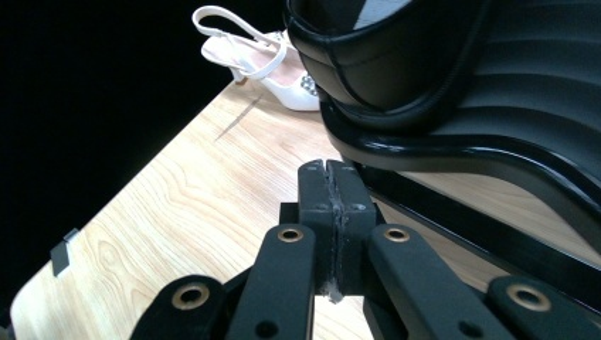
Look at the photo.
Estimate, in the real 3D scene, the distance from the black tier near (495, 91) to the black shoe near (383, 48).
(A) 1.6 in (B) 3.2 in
B
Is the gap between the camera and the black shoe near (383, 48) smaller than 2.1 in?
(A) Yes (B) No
B
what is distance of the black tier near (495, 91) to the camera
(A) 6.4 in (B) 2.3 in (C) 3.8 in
A
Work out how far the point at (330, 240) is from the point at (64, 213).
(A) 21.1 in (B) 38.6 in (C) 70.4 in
A
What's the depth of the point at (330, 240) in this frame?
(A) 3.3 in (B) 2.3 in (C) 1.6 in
A
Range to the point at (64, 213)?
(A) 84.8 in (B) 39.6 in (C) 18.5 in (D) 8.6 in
C
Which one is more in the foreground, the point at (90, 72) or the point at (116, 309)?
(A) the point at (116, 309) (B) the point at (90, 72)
A
